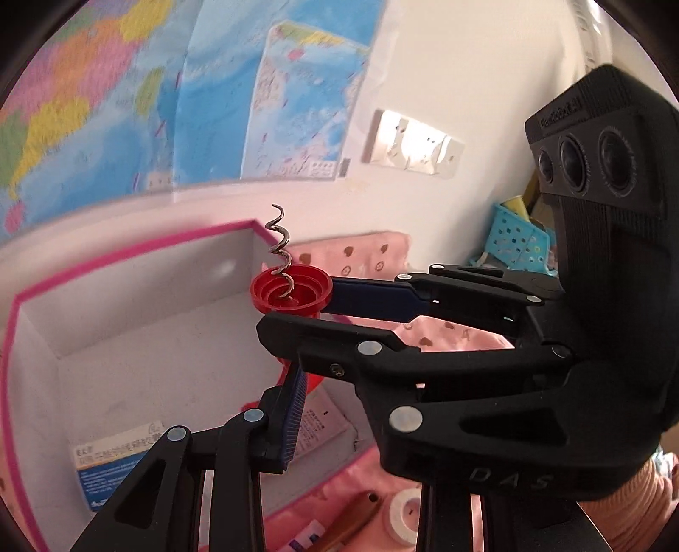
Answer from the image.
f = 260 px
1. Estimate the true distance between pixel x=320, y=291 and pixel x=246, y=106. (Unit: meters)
roughly 0.220 m
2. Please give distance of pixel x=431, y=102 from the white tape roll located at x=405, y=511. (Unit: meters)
roughly 0.536 m
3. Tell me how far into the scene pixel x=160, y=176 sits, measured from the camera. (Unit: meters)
0.189 m from the camera.
